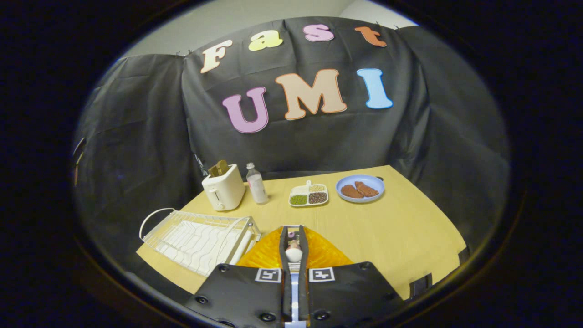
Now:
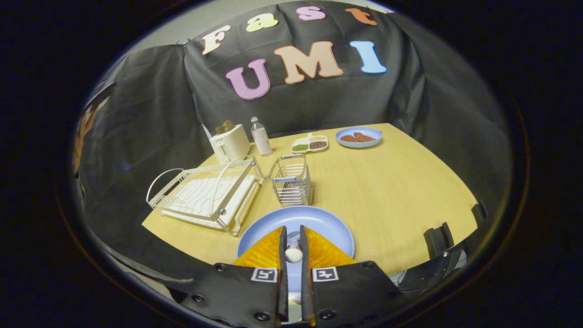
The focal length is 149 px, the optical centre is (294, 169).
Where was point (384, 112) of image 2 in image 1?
[386, 153]
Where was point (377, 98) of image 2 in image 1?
[380, 138]
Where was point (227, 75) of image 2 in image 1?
[223, 103]
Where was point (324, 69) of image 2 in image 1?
[327, 104]
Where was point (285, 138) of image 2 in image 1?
[282, 182]
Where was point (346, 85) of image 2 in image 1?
[349, 123]
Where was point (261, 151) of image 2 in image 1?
[256, 200]
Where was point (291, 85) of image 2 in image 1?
[291, 121]
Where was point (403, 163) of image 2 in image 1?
[404, 221]
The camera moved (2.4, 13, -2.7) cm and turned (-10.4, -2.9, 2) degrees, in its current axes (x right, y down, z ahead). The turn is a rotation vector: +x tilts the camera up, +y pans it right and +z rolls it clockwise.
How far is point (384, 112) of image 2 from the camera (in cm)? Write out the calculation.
Same point in image 1: (386, 153)
Lens distortion: too large to triangulate
Depth by eye ≈ 71.4 cm
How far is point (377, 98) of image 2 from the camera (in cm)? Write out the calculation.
Same point in image 1: (380, 138)
Lens distortion: too large to triangulate
Depth by eye ≈ 67.9 cm
